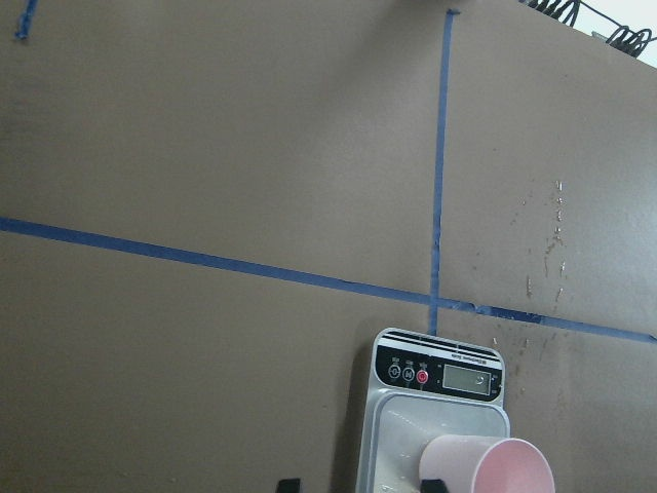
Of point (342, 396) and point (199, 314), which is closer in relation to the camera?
point (199, 314)

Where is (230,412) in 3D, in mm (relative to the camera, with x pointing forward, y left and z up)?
(391, 81, -134)

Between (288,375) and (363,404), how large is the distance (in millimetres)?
77

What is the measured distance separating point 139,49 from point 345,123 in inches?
7.83

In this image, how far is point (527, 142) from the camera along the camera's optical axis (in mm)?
573

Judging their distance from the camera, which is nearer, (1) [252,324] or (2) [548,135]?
(1) [252,324]

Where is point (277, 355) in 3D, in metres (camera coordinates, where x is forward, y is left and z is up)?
(0.414, 0.044, -0.092)

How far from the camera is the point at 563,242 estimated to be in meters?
0.567

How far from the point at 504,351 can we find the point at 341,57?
0.353 m

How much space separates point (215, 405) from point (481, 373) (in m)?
0.256

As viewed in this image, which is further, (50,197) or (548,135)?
(548,135)

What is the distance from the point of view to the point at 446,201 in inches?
20.17

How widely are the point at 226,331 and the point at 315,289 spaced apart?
3.49 inches

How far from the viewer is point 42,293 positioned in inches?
14.00

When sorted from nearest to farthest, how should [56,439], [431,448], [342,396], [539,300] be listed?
[56,439] → [431,448] → [342,396] → [539,300]

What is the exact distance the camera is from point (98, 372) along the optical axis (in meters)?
0.360

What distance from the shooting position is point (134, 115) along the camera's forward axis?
0.403 meters

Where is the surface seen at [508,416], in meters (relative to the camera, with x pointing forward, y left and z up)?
(0.496, -0.187, -0.174)

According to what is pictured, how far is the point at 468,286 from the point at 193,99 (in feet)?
1.077

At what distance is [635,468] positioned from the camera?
551 millimetres

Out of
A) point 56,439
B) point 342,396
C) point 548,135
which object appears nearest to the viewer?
point 56,439

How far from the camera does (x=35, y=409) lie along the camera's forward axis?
341 mm

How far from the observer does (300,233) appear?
44.2cm
